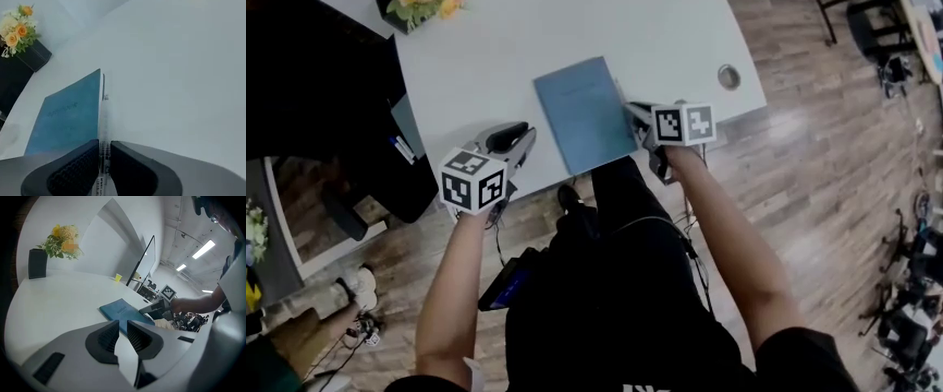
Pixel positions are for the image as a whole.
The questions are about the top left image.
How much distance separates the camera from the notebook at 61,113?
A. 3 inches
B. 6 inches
B.
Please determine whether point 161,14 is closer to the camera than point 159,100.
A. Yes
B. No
B.
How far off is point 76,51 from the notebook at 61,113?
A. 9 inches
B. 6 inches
A.
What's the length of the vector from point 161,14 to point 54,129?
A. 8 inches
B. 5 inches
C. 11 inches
C.
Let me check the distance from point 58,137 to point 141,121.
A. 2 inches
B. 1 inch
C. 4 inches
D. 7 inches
C.
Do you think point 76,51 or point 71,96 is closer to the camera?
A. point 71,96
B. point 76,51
A.
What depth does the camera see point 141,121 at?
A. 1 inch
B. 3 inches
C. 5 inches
C.
